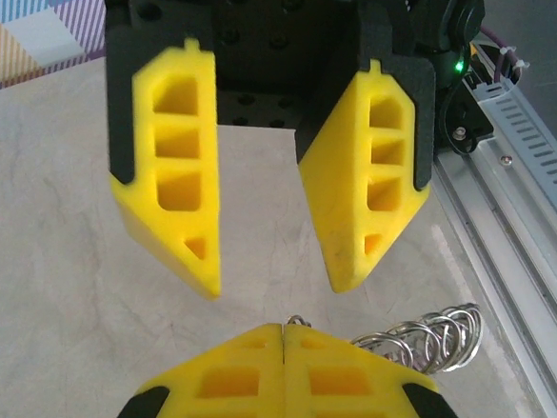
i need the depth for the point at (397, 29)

About 11.1 cm

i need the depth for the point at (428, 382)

About 6.4 cm

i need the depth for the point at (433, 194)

About 36.6 cm

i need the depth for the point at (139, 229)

About 9.2 cm

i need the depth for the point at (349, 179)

About 10.7 cm

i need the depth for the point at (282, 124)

About 15.7 cm

